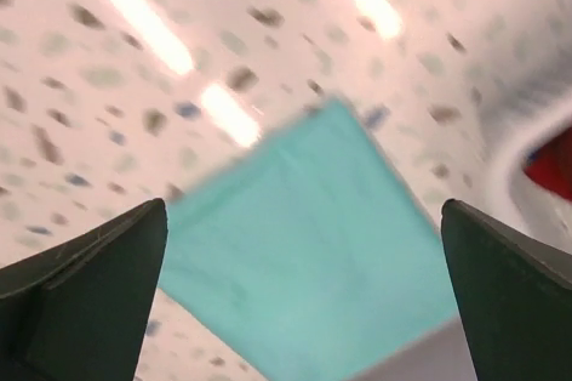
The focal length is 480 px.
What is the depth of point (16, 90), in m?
0.330
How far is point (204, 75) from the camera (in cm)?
33.6
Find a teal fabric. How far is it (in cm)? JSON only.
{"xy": [304, 255], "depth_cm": 40.6}
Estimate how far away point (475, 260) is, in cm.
12.1
